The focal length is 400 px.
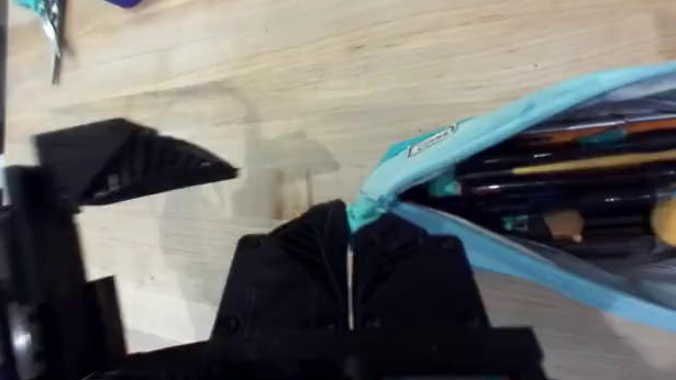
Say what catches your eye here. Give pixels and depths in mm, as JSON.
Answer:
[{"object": "bag", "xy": [518, 113], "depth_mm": 207}]

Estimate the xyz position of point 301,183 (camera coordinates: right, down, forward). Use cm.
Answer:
(-3.2, -0.5, 35.8)

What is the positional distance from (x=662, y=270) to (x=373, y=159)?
0.642 ft

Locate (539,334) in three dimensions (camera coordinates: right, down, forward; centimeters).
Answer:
(13.1, 9.5, 26.1)

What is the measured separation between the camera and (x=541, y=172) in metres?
0.224

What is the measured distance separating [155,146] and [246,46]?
0.204 meters

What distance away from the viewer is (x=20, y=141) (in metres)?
0.617

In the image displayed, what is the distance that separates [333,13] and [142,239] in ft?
1.074

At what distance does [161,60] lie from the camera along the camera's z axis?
18.03 inches

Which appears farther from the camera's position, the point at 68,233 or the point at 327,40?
the point at 327,40

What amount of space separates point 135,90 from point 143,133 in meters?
0.302

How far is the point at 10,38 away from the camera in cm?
64.3

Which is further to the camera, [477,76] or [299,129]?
[299,129]

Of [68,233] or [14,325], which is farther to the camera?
[68,233]

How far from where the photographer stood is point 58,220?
0.225m

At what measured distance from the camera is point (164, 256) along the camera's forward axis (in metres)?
0.447

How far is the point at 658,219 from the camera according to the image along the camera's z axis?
8.08 inches

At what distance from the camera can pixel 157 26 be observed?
1.518 feet
